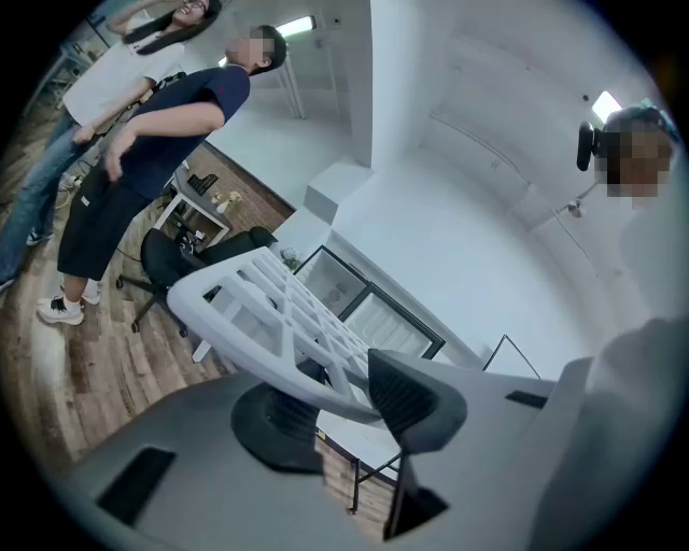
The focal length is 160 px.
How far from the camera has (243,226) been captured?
5.496ft

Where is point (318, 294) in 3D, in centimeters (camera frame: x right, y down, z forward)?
(-17.8, 14.4, 105.7)

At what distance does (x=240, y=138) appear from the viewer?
83.08 inches

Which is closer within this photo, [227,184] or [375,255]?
[375,255]

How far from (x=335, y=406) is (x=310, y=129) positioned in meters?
3.055

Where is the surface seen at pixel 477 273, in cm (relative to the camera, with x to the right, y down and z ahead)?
(113.3, 1.1, 116.6)

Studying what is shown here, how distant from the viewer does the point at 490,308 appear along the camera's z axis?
1.074m

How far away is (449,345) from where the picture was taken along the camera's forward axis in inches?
43.78

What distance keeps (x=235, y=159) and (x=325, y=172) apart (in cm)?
179.5

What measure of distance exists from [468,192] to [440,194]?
376 mm

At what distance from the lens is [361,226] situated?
4.499 feet

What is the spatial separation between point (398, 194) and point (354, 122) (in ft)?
2.510

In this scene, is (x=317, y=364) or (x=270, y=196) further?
(x=270, y=196)

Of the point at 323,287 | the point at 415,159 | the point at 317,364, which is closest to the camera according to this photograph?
the point at 317,364

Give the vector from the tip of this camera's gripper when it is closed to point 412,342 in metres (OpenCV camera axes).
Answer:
(0.257, 0.222, 0.471)

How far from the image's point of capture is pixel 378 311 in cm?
66.7

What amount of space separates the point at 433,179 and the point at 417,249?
2.958ft

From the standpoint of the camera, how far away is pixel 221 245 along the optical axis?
3.818 ft

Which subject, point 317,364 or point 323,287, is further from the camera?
point 323,287

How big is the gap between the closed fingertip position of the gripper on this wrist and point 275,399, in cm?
6.7

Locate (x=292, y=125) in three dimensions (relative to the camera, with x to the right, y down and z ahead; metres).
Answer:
(-0.885, -2.479, 2.098)

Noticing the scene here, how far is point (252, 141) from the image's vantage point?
203.2 centimetres

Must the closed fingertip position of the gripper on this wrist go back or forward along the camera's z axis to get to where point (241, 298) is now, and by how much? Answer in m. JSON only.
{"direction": "back", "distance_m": 0.040}

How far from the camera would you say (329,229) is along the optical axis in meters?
1.382

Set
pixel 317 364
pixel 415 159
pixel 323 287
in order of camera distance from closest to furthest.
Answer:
pixel 317 364 → pixel 323 287 → pixel 415 159

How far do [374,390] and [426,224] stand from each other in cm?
151.7

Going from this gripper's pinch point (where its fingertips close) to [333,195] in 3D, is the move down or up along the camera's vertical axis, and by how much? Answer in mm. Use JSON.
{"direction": "up", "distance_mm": 697}
